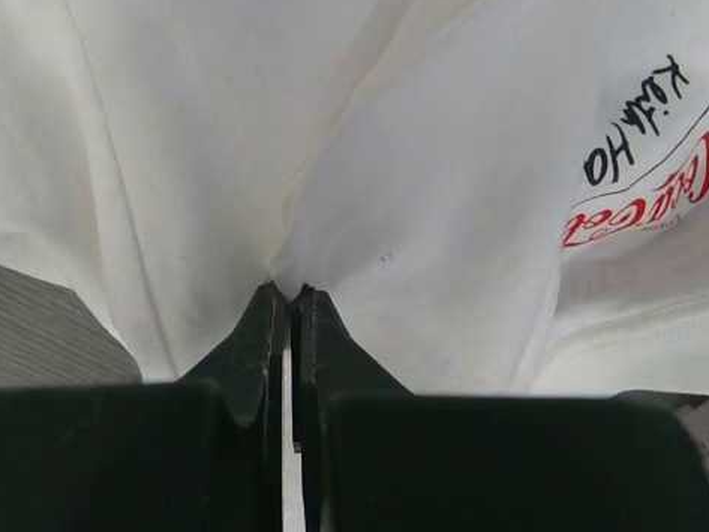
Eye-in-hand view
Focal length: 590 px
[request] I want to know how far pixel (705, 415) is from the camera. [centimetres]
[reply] about 25.5 cm
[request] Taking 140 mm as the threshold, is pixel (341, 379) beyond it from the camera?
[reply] no
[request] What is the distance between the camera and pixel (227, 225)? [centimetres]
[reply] about 15.5 cm
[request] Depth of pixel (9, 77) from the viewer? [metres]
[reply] about 0.117 m
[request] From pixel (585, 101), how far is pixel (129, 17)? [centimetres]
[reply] about 11.8 cm
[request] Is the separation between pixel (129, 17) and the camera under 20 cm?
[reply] yes
